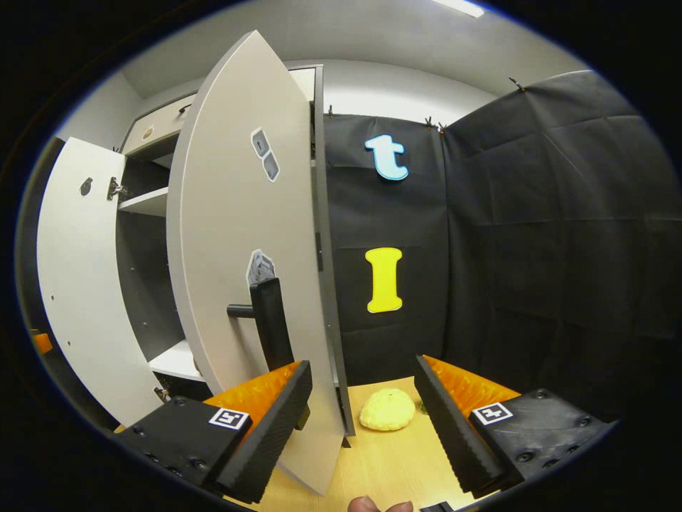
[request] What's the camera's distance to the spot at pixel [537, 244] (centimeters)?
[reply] 57.2 centimeters
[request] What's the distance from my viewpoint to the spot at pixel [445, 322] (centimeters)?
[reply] 107.4 centimeters
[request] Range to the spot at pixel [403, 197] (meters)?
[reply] 1.027 meters
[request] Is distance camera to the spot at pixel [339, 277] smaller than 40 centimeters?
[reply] no
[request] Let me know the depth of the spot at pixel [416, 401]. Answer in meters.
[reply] 0.618 meters
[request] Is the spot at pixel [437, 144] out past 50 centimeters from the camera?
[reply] yes
